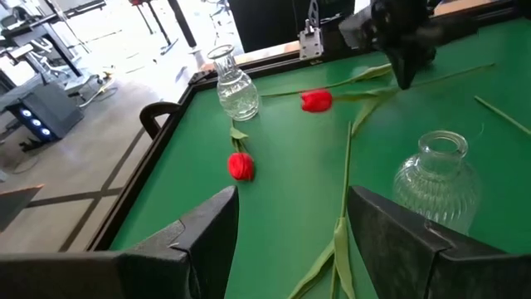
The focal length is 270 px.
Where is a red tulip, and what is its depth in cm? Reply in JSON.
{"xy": [316, 98], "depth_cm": 42.6}
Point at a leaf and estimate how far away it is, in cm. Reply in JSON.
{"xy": [316, 272], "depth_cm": 26.4}
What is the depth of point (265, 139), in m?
0.47
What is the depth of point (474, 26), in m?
0.29
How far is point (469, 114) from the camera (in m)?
0.37
